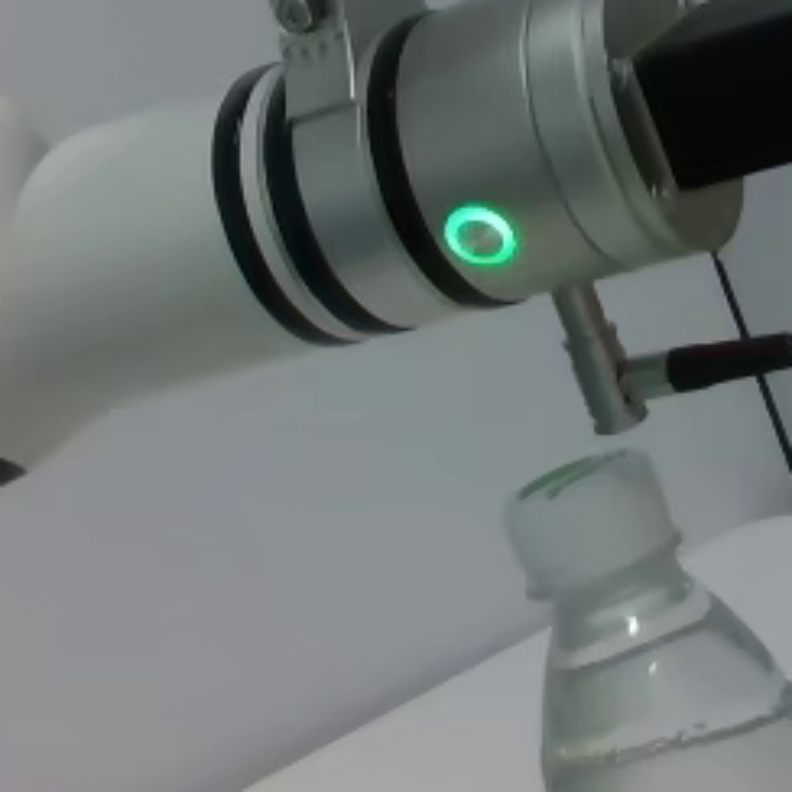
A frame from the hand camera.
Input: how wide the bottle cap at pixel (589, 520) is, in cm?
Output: 3.1 cm.
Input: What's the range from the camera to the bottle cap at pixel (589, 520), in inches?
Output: 15.1 in.
